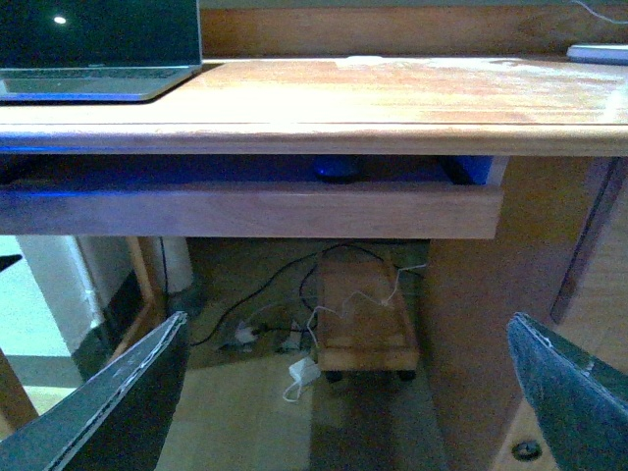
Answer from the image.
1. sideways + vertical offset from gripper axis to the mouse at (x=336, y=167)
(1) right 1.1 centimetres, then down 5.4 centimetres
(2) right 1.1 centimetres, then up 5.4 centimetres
1
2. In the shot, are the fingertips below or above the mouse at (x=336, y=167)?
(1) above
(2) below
2
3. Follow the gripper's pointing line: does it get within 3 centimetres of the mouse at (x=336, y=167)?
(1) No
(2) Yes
1
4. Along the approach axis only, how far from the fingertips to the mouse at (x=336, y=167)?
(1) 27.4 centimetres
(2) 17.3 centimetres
1
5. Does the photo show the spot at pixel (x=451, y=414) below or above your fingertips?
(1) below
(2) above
1
